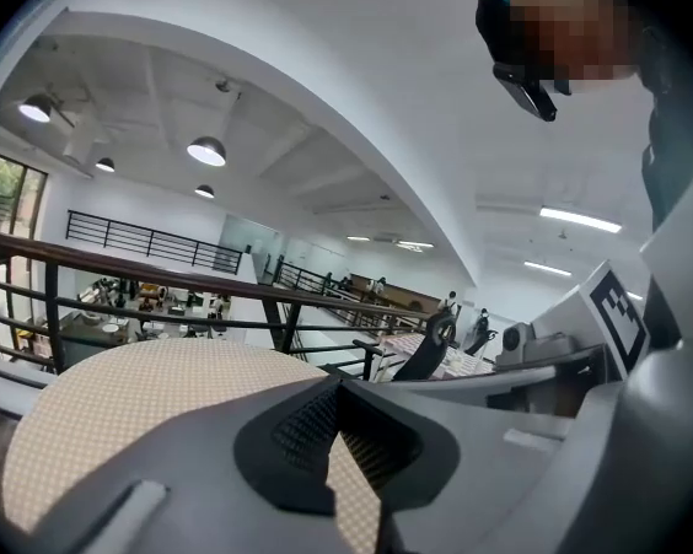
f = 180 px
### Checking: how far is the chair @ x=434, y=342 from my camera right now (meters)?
0.85 m

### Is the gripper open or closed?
Closed, or nearly so.

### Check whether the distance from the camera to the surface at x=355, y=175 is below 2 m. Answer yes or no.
no

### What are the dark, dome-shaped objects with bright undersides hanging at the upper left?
They are pendant lamps.

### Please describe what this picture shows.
The picture shows a gripper above a pale checked surface beside a railing, overlooking a spacious white interior with a lower floor.

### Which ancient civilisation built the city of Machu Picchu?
Machu Picchu was built by the Inca civilisation.

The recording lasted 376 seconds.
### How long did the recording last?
The recording lasted 376 seconds.

